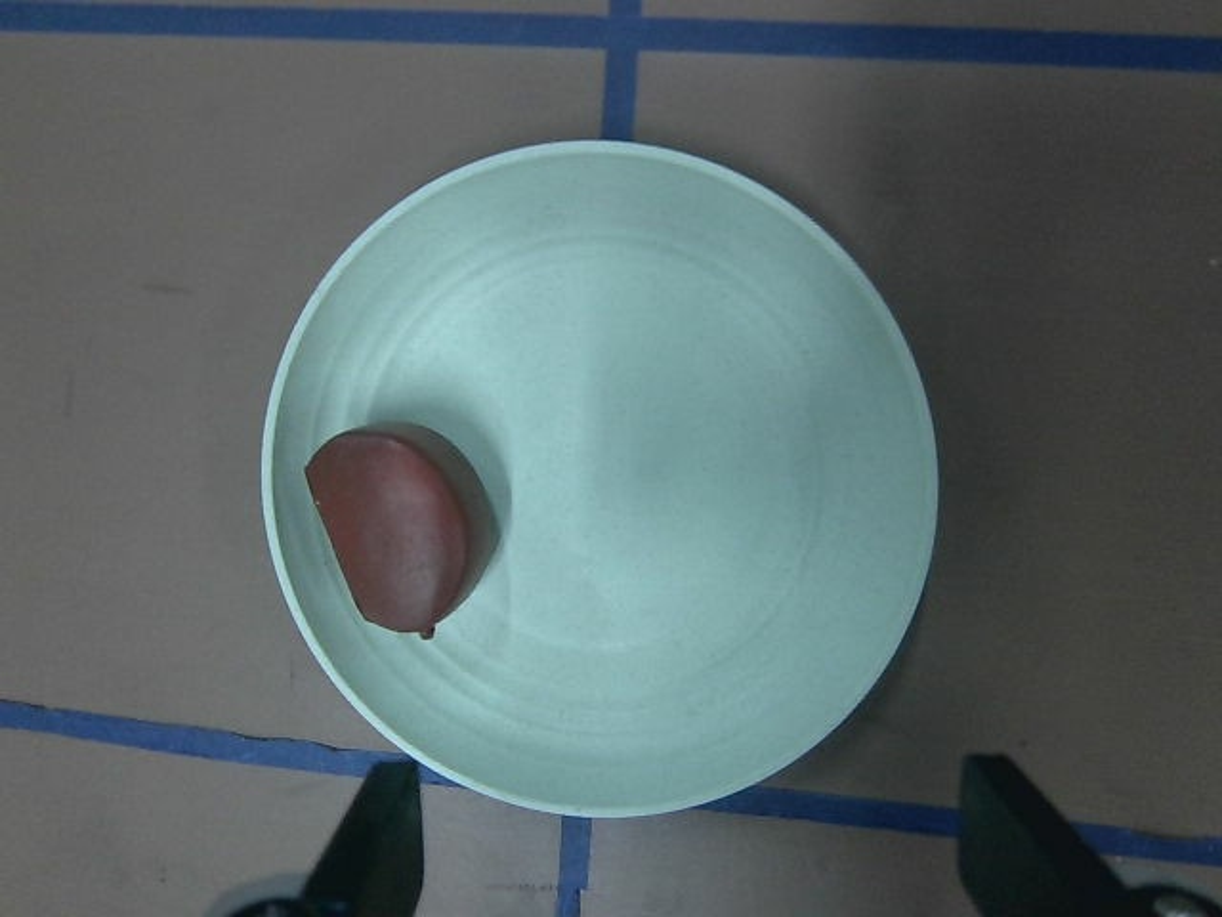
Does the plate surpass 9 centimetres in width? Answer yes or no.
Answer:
Yes
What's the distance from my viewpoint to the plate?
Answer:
About 27.5 centimetres
